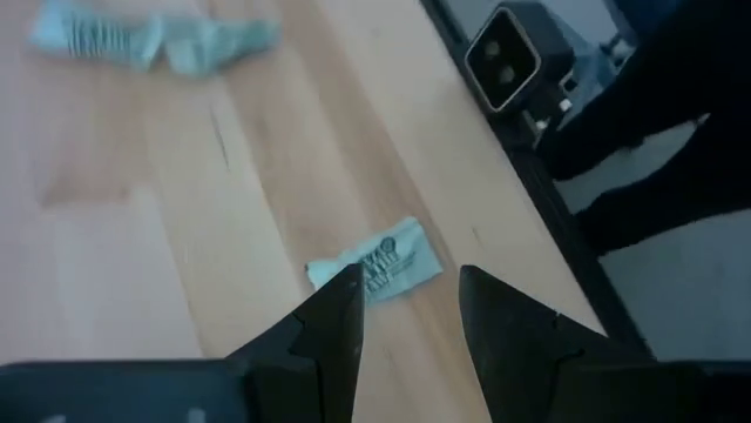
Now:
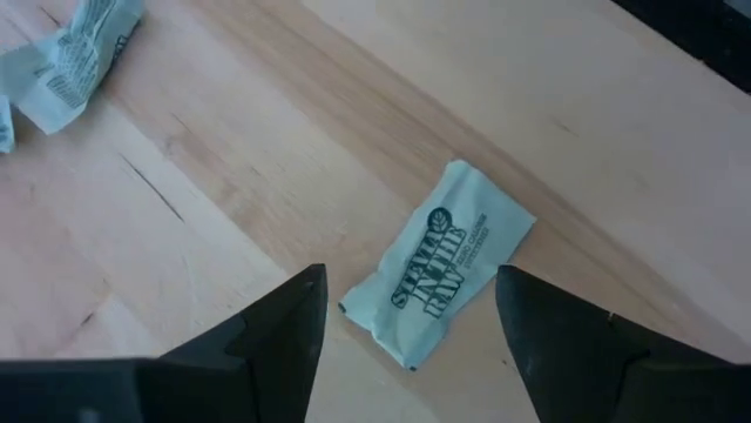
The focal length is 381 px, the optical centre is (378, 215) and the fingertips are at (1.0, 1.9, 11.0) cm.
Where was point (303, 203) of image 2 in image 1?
[309, 196]
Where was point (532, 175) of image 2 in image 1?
[446, 247]
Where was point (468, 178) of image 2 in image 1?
[415, 228]
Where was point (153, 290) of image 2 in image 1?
[182, 197]
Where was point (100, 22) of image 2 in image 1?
[247, 35]
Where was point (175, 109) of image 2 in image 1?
[260, 104]
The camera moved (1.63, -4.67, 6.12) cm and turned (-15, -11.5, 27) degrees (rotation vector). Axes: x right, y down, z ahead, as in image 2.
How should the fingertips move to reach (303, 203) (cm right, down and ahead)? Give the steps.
In image 1: (309, 196)
Lens distortion: small
With the camera's turn undone = (309, 196) rotated by (15, 11.5, -27) degrees = (358, 114)
Parallax in y = 114 − 203 = -89 px
Pixels from centre = 114 − 215 = -101 px
Depth = (focal length × move down − pixels from centre × move ahead) / parallax = (381 × (-4.67) − (-101) × 6.12) / (-89) = (-1779.27 − (-618.12)) / (-89) = -1161.15 / (-89) = 13.0 cm
Right of the camera = (x − centre x) × depth / focal length = (303 − 378) × 13.0 / 381 = -2.6 cm
Down from the camera = (y − centre y) × depth / focal length = (203 − 215) × 13.0 / 381 = -0.4 cm
From the fingertips = (right, down, depth) − fingertips = (-2.6, -0.4, 13.0) − (1.0, 1.9, 11.0) = (-3.6, -2.3, 2.0) cm
Between the fingers? no
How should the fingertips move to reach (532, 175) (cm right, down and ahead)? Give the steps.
In image 1: (446, 247)
Lens distortion: small
With the camera's turn undone = (446, 247) rotated by (15, 11.5, -27) degrees = (513, 92)
Parallax in y = 92 − 175 = -83 px
Pixels from centre = 92 − 215 = -123 px
Depth = (focal length × move down − pixels from centre × move ahead) / parallax = (381 × (-4.67) − (-123) × 6.12) / (-83) = (-1779.27 − (-752.76)) / (-83) = -1026.51 / (-83) = 12.4 cm
Right of the camera = (x − centre x) × depth / focal length = (532 − 378) × 12.4 / 381 = 5.0 cm
Down from the camera = (y − centre y) × depth / focal length = (175 − 215) × 12.4 / 381 = -1.3 cm
From the fingertips = (right, down, depth) − fingertips = (5.0, -1.3, 12.4) − (1.0, 1.9, 11.0) = (4.0, -3.2, 1.4) cm
Between the fingers? no
